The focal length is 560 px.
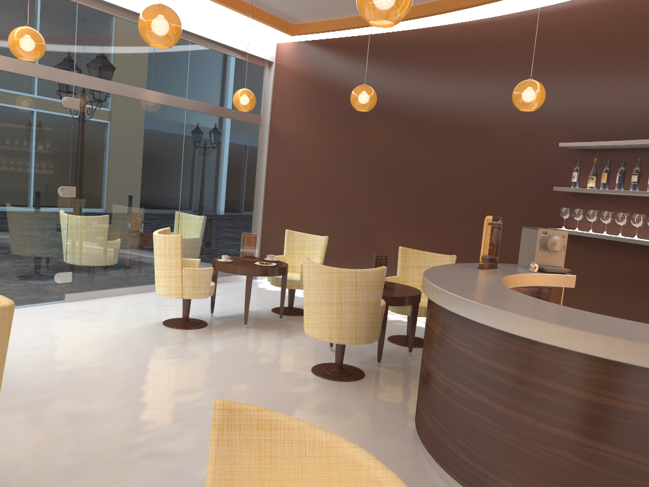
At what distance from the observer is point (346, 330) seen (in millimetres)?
4606

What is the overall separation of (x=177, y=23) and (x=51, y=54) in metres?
2.97

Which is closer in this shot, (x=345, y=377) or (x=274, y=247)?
(x=345, y=377)

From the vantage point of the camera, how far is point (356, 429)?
3.84 m

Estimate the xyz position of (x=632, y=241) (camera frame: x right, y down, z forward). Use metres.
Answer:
(2.71, -0.02, 4.95)

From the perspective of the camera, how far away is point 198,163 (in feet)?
26.3

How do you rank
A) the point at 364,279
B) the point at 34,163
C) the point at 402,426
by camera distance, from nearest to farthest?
the point at 402,426 < the point at 364,279 < the point at 34,163

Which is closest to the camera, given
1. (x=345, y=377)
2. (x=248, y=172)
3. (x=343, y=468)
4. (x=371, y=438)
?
(x=343, y=468)

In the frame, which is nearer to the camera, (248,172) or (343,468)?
(343,468)

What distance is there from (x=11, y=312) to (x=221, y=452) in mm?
1417

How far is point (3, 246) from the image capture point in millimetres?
5943

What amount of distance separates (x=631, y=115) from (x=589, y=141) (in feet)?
1.59

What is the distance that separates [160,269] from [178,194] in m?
2.20

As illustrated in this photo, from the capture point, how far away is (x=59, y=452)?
3181 mm

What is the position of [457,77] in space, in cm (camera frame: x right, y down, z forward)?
(167, -208, 703)

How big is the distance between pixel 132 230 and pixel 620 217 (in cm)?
559

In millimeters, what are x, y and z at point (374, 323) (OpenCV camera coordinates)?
(422, 671, 4704)

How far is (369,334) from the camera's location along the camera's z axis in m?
4.69

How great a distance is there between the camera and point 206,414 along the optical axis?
386 centimetres

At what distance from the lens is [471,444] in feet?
9.80

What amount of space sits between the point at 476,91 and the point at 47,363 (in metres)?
5.48

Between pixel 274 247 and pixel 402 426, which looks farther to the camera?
pixel 274 247

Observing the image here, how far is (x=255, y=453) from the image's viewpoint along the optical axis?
1527mm
